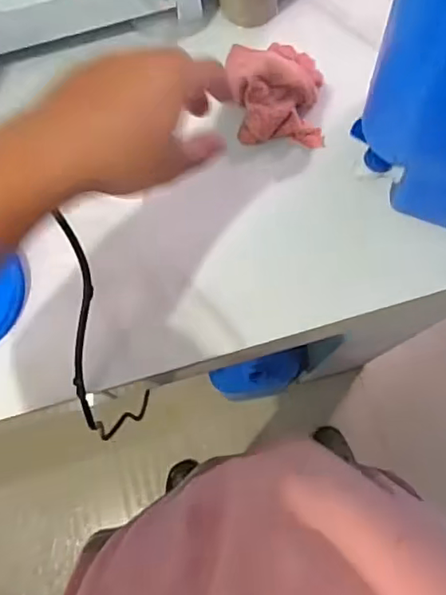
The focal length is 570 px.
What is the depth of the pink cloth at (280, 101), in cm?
56.8
